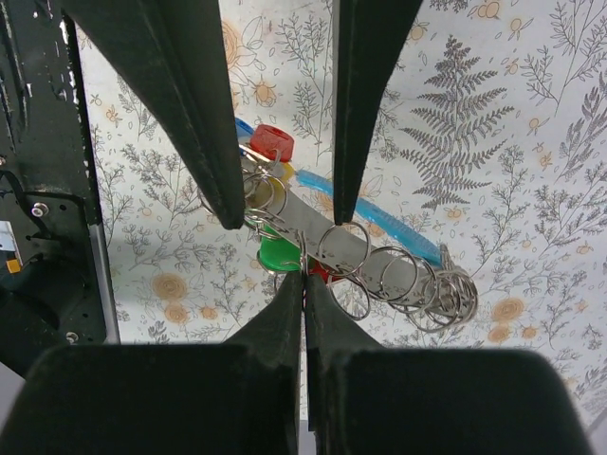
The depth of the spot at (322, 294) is 112 mm.
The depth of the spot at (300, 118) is 331 mm.
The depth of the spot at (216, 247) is 397 mm.
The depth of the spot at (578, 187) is 371 mm.
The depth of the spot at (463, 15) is 292 mm.
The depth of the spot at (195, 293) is 428 mm.
